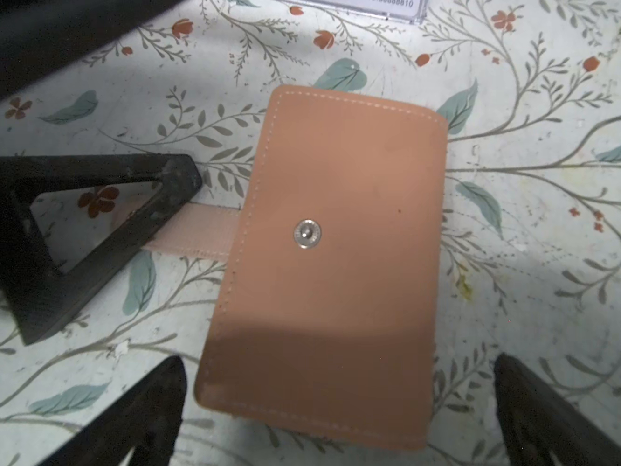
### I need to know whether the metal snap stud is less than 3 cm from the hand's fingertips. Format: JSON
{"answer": false}

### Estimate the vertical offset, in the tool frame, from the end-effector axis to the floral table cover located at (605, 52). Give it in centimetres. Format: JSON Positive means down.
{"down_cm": -7.7}

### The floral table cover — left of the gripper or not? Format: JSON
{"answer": false}

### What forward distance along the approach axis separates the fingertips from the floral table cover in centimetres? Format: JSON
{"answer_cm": 11.2}

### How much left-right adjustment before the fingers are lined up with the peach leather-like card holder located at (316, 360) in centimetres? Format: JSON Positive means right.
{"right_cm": -0.6}

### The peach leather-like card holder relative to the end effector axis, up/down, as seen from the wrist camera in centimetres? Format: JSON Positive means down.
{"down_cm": -0.4}

